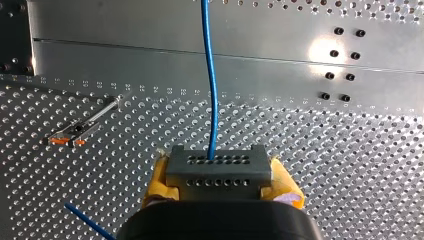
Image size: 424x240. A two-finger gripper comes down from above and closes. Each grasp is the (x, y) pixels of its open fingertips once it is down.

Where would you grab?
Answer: [[74, 108], [75, 156]]

